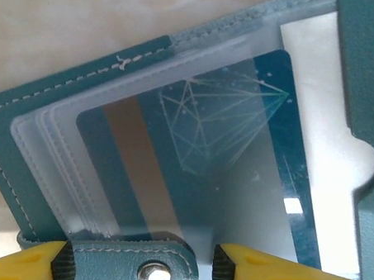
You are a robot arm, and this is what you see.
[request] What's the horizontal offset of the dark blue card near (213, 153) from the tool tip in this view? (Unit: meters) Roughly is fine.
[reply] 0.02 to the right
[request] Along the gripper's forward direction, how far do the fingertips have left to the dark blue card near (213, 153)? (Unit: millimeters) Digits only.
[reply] 6
